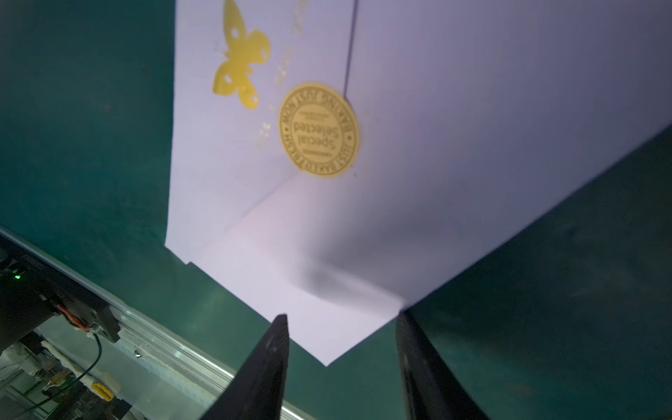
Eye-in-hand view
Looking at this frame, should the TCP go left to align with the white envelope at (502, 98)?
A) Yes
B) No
B
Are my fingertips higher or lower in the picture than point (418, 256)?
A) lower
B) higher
A
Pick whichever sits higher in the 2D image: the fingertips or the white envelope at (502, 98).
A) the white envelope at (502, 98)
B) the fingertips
A
